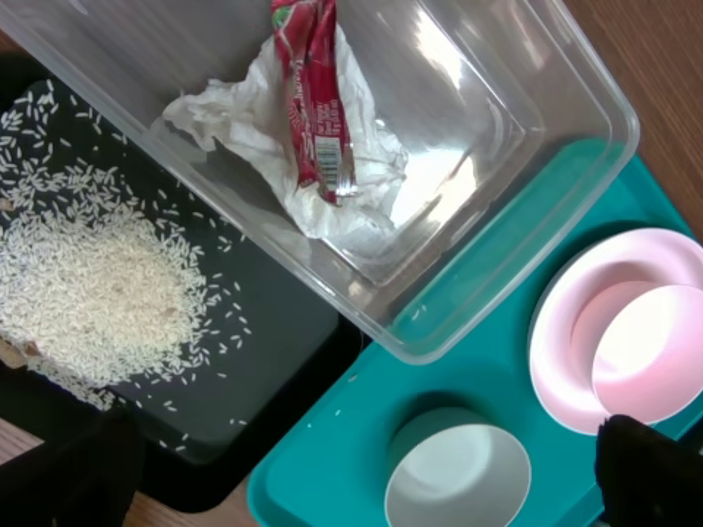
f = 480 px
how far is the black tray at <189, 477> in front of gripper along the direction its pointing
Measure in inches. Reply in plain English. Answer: In the gripper's forward direction, the gap from the tips to the black tray at <189, 477> measures 7.1 in.
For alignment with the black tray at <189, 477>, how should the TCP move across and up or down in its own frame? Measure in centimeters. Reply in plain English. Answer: In the end effector's frame, pointing the fingers straight at the black tray at <189, 477> calls for a shift of 13.8 cm to the left and 23.0 cm down.
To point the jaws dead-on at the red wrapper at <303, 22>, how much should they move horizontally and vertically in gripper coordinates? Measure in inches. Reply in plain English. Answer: The sideways and vertical offset from the gripper's axis to the red wrapper at <303, 22> is 1.5 in to the left and 3.0 in up.
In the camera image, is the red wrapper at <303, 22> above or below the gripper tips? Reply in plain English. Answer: In the camera image, the red wrapper at <303, 22> is above the gripper tips.
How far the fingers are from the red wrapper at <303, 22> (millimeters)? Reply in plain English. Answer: The red wrapper at <303, 22> lies roughly 243 mm from the fingertips.
